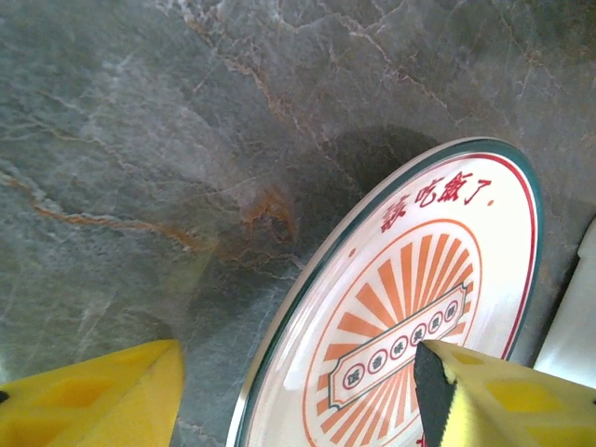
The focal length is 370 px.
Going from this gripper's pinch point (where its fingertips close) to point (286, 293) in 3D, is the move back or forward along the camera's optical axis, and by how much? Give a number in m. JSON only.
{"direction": "forward", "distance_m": 0.020}

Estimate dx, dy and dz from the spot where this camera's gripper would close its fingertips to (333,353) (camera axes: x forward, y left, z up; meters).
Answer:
(0.033, -0.013, -0.010)

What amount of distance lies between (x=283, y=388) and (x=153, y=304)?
5.0 cm

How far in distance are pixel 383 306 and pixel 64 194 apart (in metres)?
0.108

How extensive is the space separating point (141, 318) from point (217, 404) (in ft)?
0.136

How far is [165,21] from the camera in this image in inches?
2.82

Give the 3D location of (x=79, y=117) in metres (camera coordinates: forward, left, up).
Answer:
(0.068, 0.040, 0.020)

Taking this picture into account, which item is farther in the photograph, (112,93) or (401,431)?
(401,431)

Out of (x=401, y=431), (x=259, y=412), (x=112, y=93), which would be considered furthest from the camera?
(x=401, y=431)

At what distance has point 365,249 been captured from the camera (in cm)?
11.7

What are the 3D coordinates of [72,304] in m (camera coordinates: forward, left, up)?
(0.077, 0.047, -0.017)

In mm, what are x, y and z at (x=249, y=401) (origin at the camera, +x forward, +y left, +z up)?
(90, 11, -44)

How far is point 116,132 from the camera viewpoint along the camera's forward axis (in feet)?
0.237

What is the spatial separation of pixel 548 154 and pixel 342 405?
17.2cm

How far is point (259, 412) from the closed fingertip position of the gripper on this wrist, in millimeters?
18

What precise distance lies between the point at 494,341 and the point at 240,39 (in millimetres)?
202

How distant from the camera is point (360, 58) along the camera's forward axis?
0.103m

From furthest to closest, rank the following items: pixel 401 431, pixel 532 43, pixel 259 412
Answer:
pixel 401 431, pixel 532 43, pixel 259 412

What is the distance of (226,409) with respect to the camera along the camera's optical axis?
11.3 cm

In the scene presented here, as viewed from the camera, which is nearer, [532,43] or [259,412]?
[259,412]

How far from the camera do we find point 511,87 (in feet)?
0.512

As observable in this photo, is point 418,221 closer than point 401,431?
Yes

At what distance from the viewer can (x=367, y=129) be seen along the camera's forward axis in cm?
11.3

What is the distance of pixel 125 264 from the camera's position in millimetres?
81

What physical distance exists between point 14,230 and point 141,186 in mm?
24

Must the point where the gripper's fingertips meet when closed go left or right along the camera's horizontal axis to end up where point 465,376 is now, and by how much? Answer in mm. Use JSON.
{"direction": "right", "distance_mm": 32}

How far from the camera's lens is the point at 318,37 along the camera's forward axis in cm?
9.3
